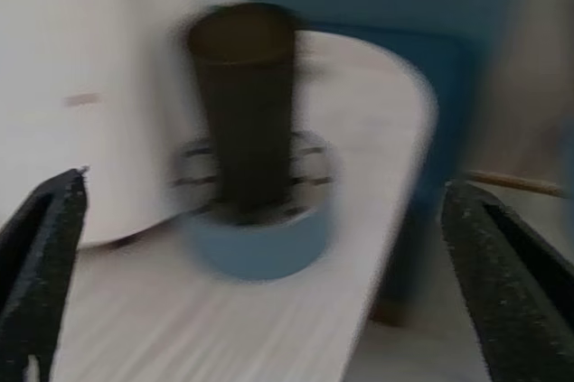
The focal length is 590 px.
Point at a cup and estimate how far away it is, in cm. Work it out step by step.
Position in the image: (242, 37)
Endpoints: (233, 210), (244, 2)
Span in the image = √((244 − 233)² + (210 − 2)²) = 208 px
Real span ≈ 13.7 cm
Depth = focal length × real span ÷ span in the image = 590 × 13.7 ÷ 208 = 38.9 cm
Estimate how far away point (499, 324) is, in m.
0.102
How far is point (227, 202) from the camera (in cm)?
40.7
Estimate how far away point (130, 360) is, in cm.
38.5
